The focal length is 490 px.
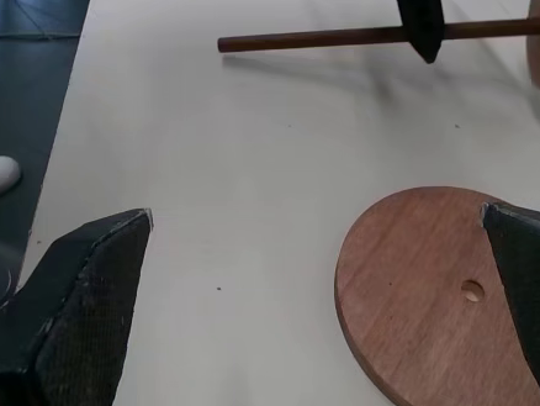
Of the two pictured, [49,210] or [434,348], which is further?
[49,210]

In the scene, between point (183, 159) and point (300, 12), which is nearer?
point (183, 159)

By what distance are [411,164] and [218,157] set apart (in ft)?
0.404

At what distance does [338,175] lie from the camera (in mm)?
303

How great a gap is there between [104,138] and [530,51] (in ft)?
1.013

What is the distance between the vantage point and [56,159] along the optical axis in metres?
0.307

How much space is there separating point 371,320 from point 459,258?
63 millimetres

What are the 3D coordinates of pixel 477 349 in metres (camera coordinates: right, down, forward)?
(0.097, 0.069, 0.231)

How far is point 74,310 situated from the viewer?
66mm

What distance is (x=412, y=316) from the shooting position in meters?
0.239

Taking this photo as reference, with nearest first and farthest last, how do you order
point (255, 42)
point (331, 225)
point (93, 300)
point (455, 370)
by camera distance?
1. point (93, 300)
2. point (455, 370)
3. point (331, 225)
4. point (255, 42)

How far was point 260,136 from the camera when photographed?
32.0 centimetres

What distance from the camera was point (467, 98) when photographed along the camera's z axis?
0.357 m

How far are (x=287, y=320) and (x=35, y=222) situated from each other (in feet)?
0.515

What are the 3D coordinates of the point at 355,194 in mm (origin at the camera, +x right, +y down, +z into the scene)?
(52, -5, 295)

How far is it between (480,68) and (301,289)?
0.809ft

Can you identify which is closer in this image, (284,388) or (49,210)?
(284,388)

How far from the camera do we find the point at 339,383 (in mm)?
228

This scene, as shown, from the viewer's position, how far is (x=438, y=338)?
0.233 meters

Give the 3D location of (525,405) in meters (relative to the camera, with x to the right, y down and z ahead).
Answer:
(0.112, 0.089, 0.217)

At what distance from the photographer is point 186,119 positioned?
0.327m

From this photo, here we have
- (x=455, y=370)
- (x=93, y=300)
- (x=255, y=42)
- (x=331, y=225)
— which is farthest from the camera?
(x=255, y=42)
